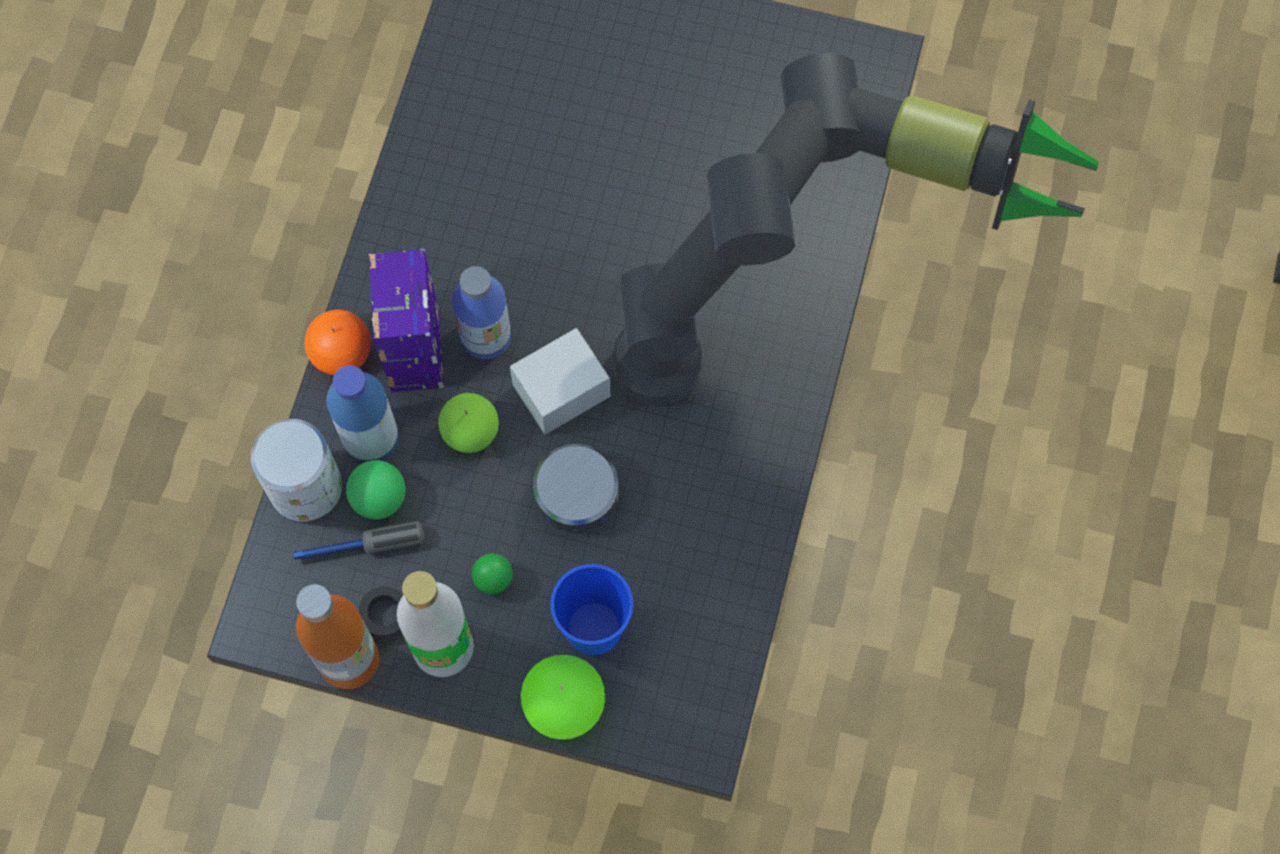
1. Depth of the box at (560, 381) from the viewer? No need to be exact. Spell it out.
Two hundred six centimetres.
2. Could you estimate how far the bottle at (335, 638) is from the camera? No need to be exact. Spell it out.
One hundred eighty-six centimetres.
3. What is the depth value of point (607, 781)? No need to be exact. Spell it out.
Two hundred seventy-nine centimetres.
4. If I'm looking through this camera, how far away is point (767, 341)? No need to be exact. Spell it out.
Two hundred thirteen centimetres.
5. Tell me the distance from the viewpoint to point (399, 282). No need to be exact. Spell it out.
One hundred ninety-nine centimetres.
6. Point (354, 650) or point (565, 768): which one is nearer the camera?
Point (354, 650).
